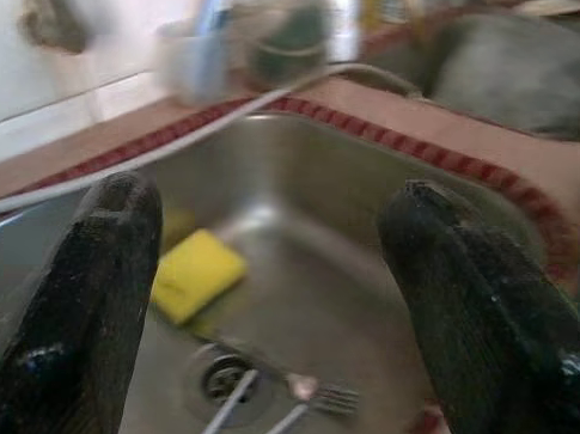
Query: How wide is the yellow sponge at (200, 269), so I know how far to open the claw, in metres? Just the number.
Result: 0.094
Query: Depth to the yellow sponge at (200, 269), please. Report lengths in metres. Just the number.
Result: 0.493
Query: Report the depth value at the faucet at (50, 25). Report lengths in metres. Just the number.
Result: 0.382
